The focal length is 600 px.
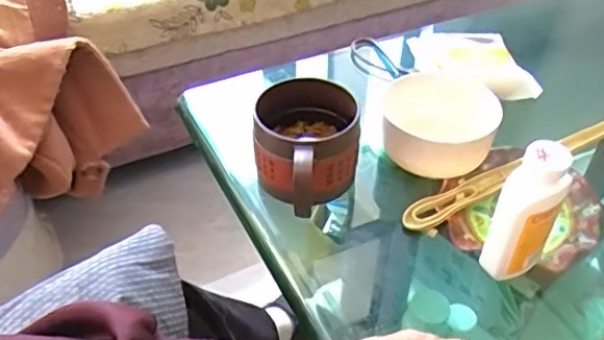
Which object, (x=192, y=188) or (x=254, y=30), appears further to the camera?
(x=192, y=188)

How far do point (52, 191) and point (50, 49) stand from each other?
0.192 m

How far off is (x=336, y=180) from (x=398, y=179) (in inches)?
4.29

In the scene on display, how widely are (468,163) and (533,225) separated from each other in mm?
128

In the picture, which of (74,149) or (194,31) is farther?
(194,31)

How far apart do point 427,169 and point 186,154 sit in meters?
0.742

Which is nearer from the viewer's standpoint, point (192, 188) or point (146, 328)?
point (146, 328)

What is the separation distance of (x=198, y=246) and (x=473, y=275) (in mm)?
537

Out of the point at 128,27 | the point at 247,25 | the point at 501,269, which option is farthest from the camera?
the point at 247,25

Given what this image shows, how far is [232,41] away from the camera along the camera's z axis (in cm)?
107.5

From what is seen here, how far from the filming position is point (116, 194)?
1197 millimetres

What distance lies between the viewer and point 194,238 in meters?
1.122

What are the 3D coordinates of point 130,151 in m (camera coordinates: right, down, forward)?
(-0.330, -0.035, 1.153)

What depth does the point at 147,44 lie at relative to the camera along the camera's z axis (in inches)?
39.05

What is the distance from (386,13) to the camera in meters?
1.196

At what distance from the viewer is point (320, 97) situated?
565 mm

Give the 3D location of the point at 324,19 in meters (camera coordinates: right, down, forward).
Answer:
(0.042, -0.284, 1.131)

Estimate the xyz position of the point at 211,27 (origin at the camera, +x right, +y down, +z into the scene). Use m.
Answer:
(-0.156, -0.246, 1.035)

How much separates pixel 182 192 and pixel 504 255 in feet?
2.750

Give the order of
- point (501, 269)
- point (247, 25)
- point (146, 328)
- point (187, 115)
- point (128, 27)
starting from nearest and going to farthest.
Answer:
point (146, 328) < point (501, 269) < point (187, 115) < point (128, 27) < point (247, 25)

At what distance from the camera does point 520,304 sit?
28.46 inches

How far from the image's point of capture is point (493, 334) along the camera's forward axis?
78.0 centimetres

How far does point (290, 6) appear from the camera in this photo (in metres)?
1.084
